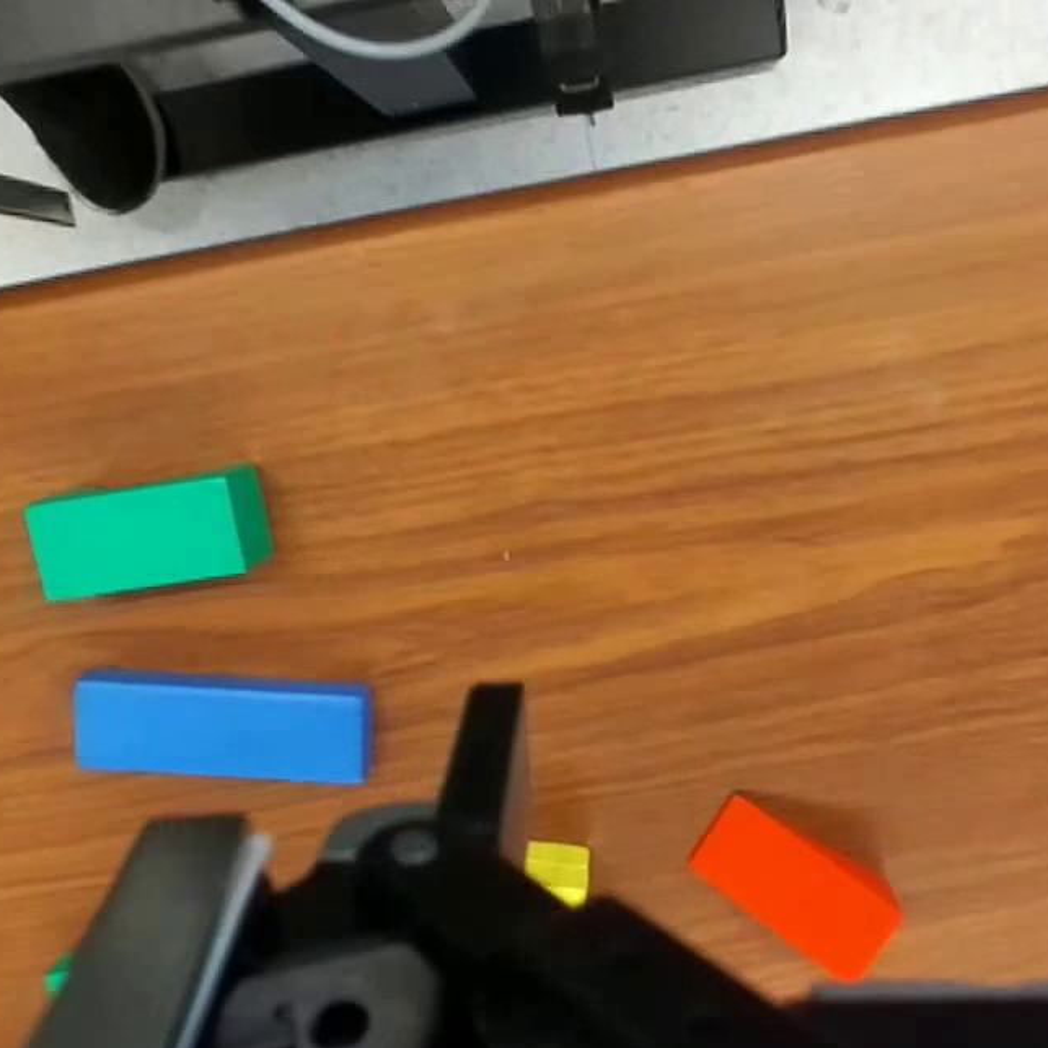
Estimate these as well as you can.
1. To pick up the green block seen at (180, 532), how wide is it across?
The green block seen at (180, 532): about 0.029 meters.
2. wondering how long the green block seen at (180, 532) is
Best guess, 0.066 meters.
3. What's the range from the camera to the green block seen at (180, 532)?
Its depth is about 0.348 meters.
